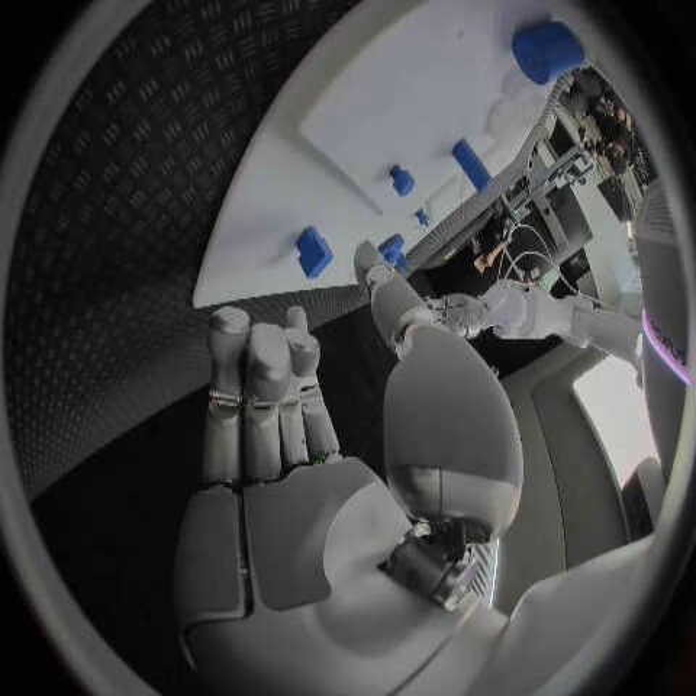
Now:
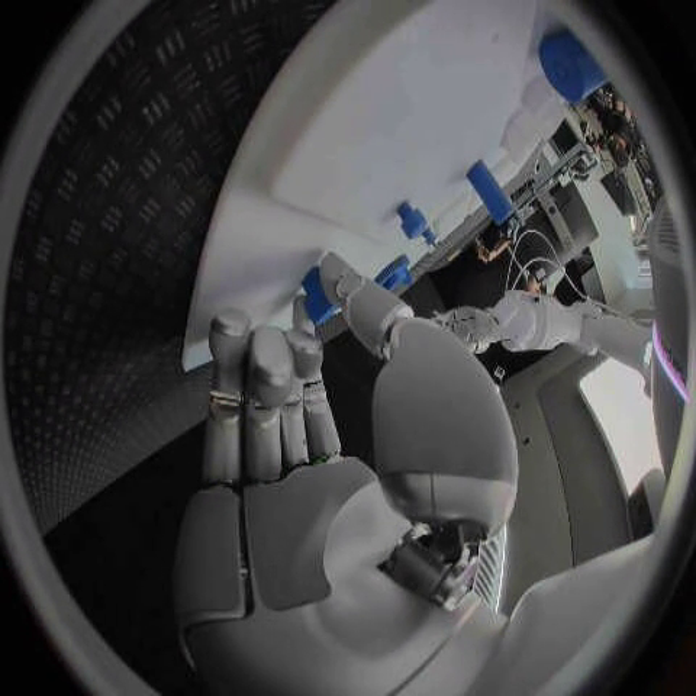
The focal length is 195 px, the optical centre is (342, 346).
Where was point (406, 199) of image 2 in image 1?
[398, 162]
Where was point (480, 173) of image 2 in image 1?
[466, 153]
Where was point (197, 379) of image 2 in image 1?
[202, 336]
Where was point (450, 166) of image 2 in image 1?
[435, 138]
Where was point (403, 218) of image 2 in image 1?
[395, 178]
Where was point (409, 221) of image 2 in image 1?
[400, 179]
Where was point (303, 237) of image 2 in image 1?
[312, 187]
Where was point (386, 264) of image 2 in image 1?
[382, 241]
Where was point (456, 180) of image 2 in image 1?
[441, 155]
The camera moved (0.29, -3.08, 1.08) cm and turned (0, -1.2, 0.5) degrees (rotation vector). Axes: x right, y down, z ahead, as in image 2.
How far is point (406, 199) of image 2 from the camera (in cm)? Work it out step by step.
In image 1: (398, 162)
Lens distortion: too large to triangulate
Depth ≈ 8.9 cm
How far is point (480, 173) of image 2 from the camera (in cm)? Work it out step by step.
In image 1: (466, 153)
Lens distortion: too large to triangulate
Depth ≈ 9.0 cm
